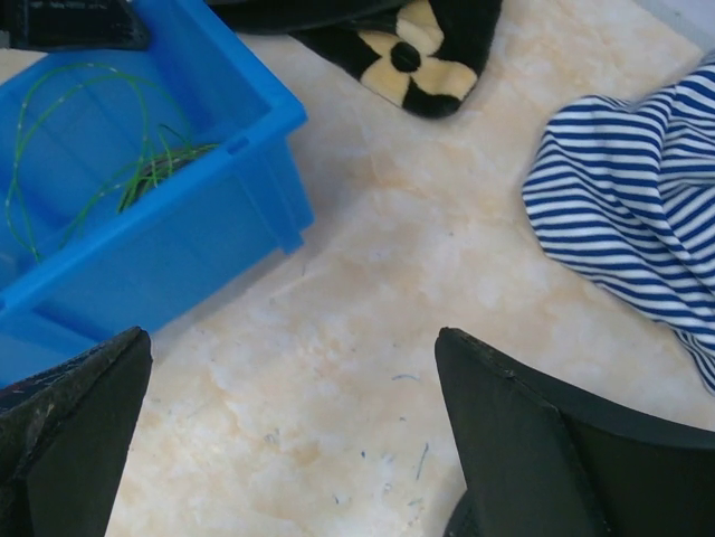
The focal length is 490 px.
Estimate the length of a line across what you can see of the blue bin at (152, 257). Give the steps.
Physical size ≈ 17.2 cm
Opposite edges: (27, 69), (170, 319)
Size in the image = sqrt((170 - 27)^2 + (319 - 69)^2) = 288 px
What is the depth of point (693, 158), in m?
0.313
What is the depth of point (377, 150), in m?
0.372
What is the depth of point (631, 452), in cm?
6.3
